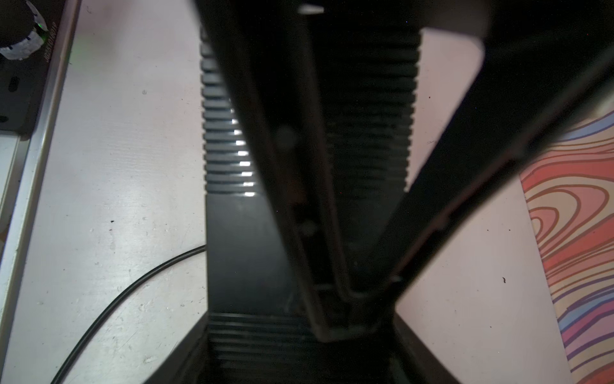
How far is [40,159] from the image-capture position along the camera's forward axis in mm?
207

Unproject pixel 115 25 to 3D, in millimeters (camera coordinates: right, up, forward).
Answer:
(-214, 185, 256)

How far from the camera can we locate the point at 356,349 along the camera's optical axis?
0.245 feet

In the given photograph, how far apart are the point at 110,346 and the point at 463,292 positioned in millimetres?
432

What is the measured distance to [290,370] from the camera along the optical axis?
2.97 inches

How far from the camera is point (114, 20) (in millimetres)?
256

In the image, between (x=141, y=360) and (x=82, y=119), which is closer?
(x=141, y=360)

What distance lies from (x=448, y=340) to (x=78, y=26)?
0.585 meters

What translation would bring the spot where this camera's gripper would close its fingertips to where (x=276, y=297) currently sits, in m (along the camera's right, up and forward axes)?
(-0.006, 0.017, -0.021)

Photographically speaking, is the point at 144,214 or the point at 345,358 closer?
the point at 345,358

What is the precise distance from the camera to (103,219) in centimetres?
21.2

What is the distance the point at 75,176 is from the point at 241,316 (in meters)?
0.249

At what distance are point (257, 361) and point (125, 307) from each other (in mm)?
198

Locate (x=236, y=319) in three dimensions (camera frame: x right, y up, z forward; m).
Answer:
(-0.020, -0.042, 0.074)

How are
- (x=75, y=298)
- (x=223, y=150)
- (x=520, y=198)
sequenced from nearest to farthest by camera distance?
(x=223, y=150), (x=75, y=298), (x=520, y=198)

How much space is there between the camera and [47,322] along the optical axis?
0.604ft

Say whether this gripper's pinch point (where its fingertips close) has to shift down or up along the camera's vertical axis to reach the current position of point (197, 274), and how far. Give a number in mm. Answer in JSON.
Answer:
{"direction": "down", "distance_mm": 31}

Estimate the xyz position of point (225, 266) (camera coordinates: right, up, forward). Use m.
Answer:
(-0.023, -0.024, 0.073)

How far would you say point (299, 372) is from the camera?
75 mm

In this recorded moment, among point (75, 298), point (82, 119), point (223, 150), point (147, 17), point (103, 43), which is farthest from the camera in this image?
point (147, 17)

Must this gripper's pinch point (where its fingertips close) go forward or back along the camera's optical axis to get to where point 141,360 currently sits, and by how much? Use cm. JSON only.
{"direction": "forward", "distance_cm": 10.2}

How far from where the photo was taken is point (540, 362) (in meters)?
0.330

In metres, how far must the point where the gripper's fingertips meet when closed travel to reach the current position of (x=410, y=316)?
0.265

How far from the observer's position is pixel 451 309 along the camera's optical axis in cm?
30.4

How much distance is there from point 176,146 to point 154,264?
0.120 meters

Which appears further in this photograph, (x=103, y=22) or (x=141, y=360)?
(x=103, y=22)

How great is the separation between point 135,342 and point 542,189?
0.670m
